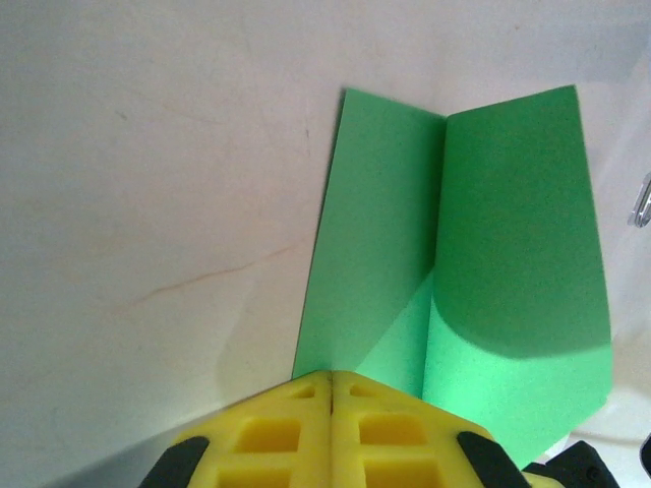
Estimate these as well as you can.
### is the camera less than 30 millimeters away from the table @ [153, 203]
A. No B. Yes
A

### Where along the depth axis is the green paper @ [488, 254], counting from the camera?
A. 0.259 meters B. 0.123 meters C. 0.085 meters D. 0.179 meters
C

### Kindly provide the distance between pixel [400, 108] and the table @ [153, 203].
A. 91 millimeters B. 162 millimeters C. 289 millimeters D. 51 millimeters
D

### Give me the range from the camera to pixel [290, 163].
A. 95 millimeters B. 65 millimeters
B

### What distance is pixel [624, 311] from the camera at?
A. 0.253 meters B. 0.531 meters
B

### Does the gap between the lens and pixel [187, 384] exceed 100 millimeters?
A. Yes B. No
B

